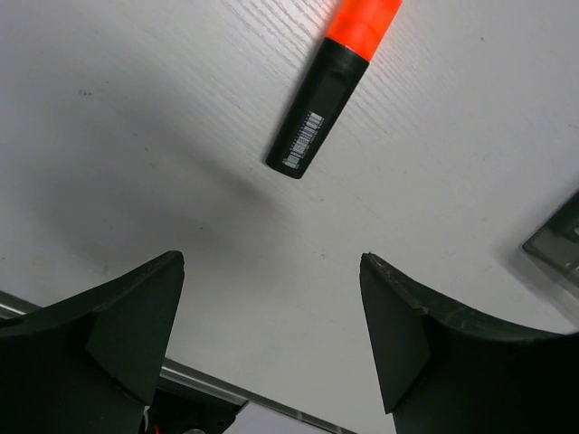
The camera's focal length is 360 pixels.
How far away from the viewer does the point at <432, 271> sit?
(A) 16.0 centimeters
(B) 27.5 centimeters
B
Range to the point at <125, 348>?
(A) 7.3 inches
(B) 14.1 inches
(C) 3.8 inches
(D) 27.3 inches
C
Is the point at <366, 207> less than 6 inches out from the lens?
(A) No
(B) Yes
A
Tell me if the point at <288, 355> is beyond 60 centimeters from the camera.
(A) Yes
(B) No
B
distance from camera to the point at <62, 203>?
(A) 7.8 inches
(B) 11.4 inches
A
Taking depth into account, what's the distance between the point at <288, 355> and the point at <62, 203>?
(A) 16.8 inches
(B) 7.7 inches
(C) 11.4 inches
B
